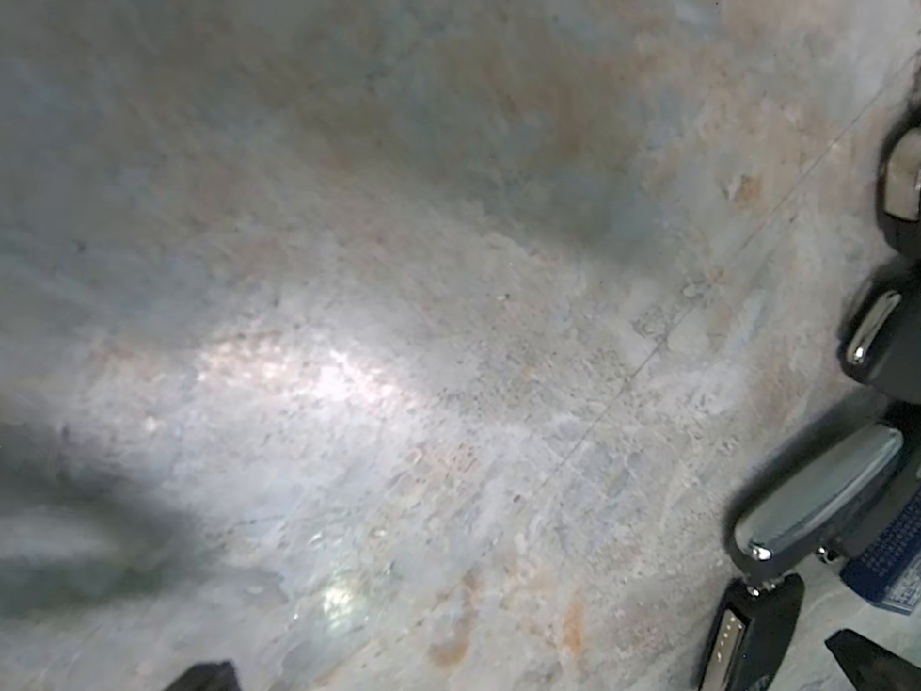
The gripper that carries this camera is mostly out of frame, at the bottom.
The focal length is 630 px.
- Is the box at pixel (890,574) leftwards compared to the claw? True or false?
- false
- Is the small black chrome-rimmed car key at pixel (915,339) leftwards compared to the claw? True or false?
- false
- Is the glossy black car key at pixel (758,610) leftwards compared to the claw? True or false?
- false
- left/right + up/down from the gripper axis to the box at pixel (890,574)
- right: 153 millimetres, down: 128 millimetres
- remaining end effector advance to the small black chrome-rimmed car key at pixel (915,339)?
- 102 millimetres
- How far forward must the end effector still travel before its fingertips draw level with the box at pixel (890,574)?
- 142 millimetres
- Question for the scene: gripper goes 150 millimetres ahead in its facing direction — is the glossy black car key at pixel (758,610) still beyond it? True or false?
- false
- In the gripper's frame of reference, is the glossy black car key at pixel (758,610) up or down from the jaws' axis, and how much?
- down: 91 millimetres
